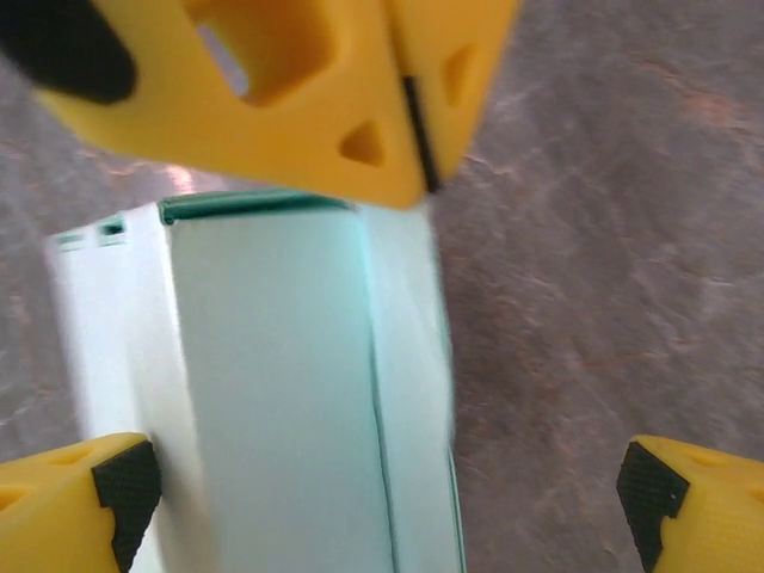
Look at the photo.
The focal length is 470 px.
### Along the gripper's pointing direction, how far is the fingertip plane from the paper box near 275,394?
About 0.6 centimetres

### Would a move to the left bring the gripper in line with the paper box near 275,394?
Yes

